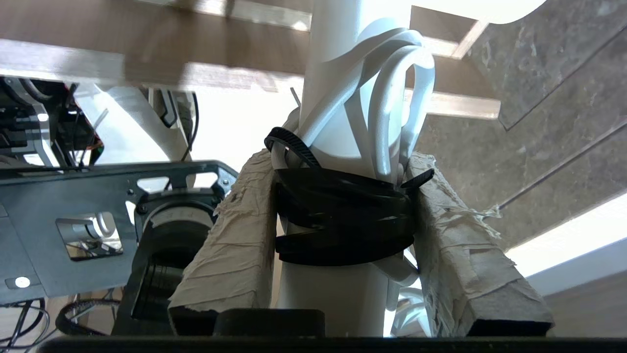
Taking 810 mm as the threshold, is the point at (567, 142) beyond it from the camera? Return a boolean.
false
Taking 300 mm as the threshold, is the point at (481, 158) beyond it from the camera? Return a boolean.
true
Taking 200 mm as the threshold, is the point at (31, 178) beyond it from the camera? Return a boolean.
true
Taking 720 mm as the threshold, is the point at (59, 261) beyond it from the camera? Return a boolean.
false
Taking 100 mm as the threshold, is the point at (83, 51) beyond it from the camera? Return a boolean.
true
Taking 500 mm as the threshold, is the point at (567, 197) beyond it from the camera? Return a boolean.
false
